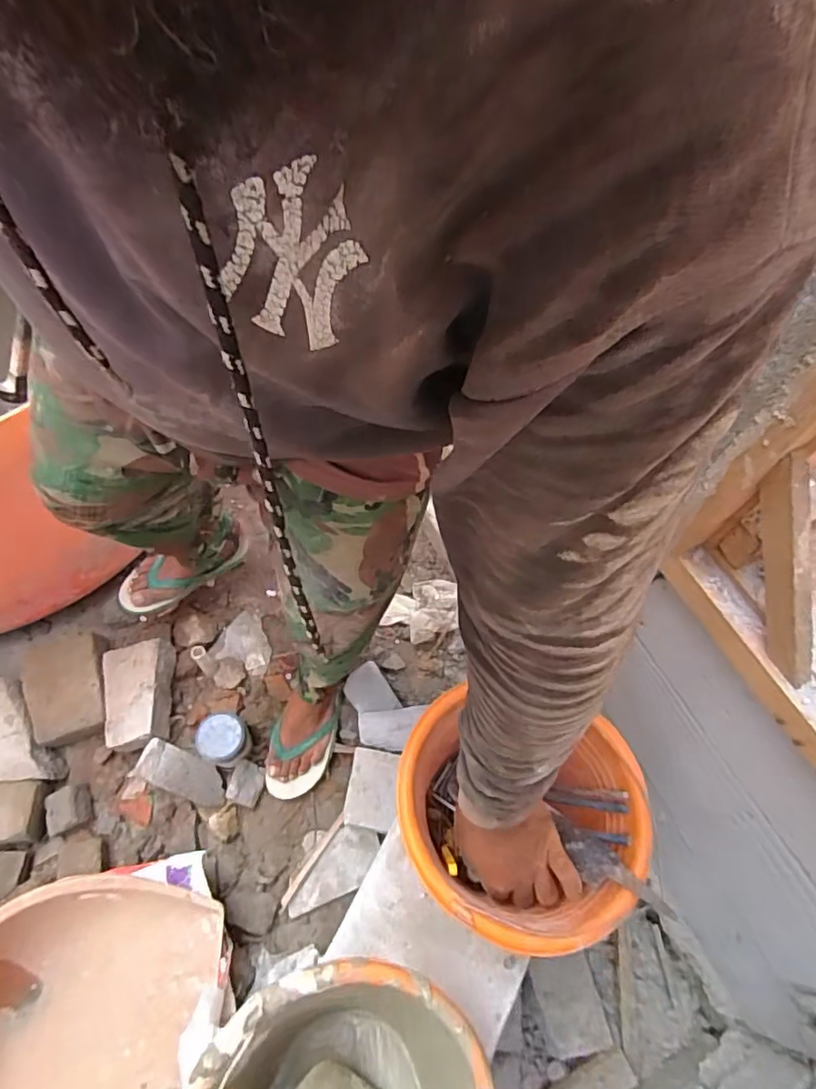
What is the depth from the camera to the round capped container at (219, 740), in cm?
115.5
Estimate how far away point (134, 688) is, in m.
1.154
